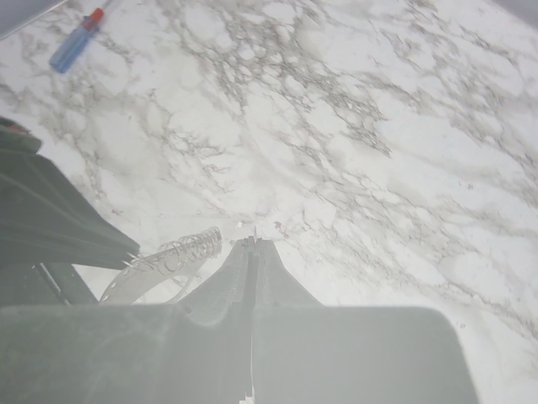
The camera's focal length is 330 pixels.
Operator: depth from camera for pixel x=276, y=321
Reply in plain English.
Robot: Maybe 1.2 inches.
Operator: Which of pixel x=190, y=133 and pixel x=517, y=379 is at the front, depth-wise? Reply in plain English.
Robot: Pixel x=517, y=379 is nearer the lens.
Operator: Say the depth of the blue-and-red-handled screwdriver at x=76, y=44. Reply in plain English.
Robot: Around 19.1 inches.
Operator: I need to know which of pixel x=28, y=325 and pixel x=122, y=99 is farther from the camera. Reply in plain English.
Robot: Pixel x=122, y=99 is more distant.
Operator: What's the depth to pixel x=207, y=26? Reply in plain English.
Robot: It's about 20.0 inches away.
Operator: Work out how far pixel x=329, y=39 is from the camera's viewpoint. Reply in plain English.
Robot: The camera is 19.4 inches from pixel x=329, y=39.
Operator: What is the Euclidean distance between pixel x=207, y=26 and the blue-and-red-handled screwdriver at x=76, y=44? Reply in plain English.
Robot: 7.7 inches or so.
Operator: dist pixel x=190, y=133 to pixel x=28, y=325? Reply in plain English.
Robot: Just about 17.0 inches.
